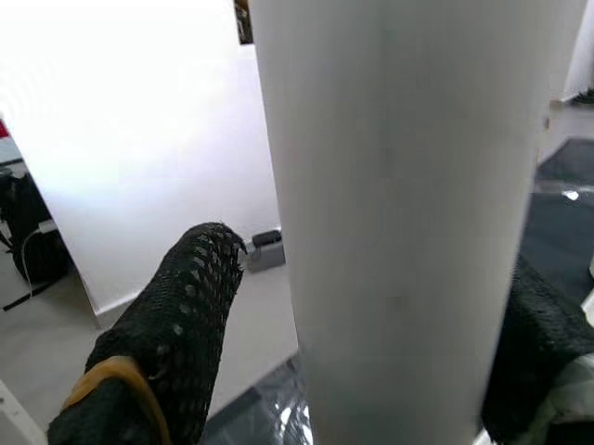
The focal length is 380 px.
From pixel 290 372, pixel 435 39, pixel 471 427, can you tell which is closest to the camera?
pixel 435 39

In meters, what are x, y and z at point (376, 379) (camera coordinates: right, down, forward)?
(0.014, 0.028, 0.064)

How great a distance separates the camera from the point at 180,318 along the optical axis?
0.207 ft

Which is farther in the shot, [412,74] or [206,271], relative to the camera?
[206,271]

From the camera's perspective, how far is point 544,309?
2.35 inches

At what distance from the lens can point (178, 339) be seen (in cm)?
6.1

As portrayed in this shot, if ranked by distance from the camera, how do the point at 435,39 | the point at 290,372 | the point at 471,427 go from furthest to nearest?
the point at 290,372
the point at 471,427
the point at 435,39

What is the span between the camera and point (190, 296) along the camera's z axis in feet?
0.222

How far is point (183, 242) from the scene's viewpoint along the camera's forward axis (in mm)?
87

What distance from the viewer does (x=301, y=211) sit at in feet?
0.206

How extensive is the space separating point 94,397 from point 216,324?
22 mm

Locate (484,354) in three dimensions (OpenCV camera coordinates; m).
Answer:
(0.031, 0.023, 0.062)

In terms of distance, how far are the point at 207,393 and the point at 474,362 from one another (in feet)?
0.154

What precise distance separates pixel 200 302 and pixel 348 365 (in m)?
0.029

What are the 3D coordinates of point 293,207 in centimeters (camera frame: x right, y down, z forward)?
(0.0, -0.2, 6.4)

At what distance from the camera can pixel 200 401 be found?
0.065 metres

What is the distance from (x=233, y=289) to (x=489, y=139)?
0.201ft

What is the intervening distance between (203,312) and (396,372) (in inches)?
1.39

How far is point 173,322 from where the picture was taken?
0.204ft

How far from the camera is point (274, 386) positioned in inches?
11.57

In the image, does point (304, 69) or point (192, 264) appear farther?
point (192, 264)

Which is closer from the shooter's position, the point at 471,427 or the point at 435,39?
the point at 435,39
